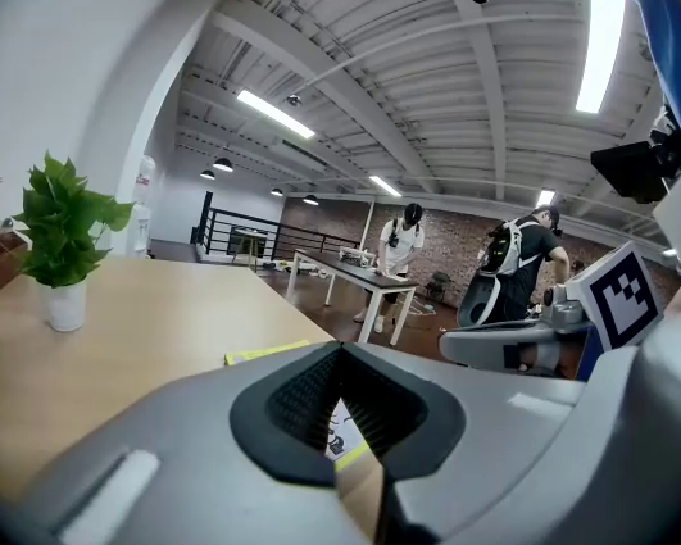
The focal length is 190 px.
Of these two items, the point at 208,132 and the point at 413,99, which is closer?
the point at 413,99

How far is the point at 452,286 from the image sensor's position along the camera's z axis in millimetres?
4271

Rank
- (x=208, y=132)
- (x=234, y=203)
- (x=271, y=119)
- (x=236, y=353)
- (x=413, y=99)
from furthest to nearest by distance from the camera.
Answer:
(x=234, y=203) → (x=208, y=132) → (x=271, y=119) → (x=413, y=99) → (x=236, y=353)

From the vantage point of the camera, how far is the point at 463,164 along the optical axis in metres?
3.030

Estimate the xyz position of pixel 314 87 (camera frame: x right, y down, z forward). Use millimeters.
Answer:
(-350, -2539, 1942)

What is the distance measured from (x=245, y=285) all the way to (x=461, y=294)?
15.454ft

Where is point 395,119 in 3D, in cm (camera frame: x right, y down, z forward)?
(87.1, -232.0, 235.7)

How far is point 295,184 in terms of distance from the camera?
5.268m

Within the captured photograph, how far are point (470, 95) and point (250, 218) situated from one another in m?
4.106

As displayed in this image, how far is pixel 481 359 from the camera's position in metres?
0.135

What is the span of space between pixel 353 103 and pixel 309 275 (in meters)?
3.273

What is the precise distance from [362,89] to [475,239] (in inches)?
156.44

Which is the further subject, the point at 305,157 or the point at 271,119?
the point at 305,157

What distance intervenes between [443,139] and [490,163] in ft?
3.468

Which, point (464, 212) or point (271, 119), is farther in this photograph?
point (464, 212)

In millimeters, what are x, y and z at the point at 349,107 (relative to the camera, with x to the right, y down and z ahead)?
(121, -2019, 1856)

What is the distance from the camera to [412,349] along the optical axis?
2.097m

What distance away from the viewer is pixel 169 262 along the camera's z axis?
2.094 feet

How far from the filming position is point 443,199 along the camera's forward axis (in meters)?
4.302

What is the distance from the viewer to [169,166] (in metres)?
3.556

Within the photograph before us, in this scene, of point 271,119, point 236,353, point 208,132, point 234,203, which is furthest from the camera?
point 234,203

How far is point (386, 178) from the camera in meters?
4.362

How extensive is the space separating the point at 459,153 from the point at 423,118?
1083mm
